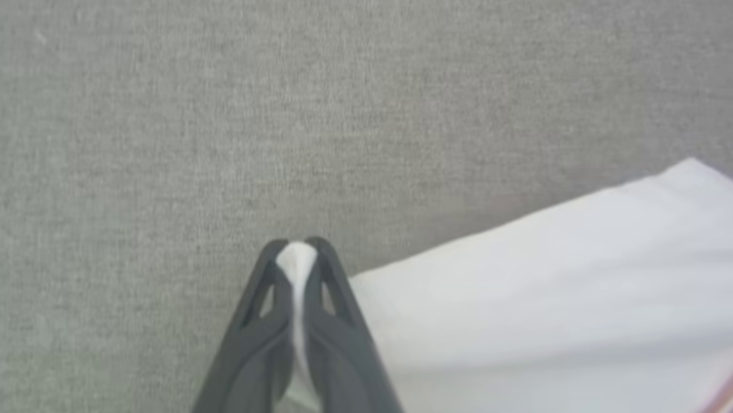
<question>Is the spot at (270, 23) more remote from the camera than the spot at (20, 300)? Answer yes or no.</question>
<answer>Yes.</answer>
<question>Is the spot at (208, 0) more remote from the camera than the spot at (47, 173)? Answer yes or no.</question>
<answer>Yes.</answer>
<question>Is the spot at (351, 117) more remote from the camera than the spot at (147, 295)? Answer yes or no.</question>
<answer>Yes.</answer>
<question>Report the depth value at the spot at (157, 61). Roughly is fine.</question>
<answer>Around 0.18 m.</answer>
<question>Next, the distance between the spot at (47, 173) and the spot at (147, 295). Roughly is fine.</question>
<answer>Around 0.06 m.</answer>
